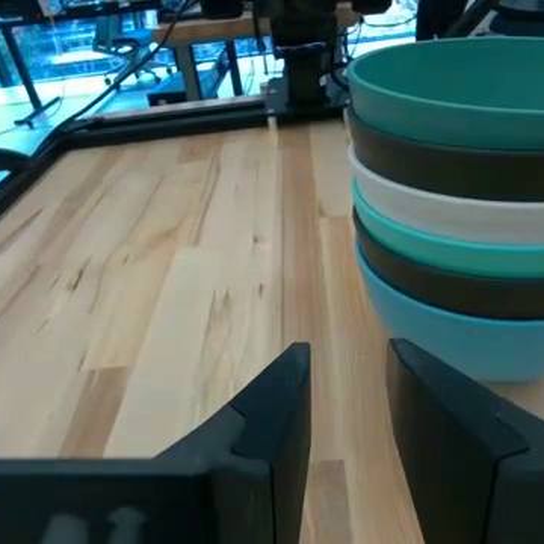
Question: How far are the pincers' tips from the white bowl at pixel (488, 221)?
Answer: 10.6 cm.

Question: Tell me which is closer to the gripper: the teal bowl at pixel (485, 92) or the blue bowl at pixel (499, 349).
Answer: The blue bowl.

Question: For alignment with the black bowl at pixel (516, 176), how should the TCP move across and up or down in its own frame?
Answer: Right 6.7 cm, then up 3.0 cm.

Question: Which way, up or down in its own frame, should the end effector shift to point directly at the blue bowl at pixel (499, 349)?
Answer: Down.

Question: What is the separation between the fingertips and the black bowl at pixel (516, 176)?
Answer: 10.9 cm.

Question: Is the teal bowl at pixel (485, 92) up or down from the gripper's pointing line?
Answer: Up.

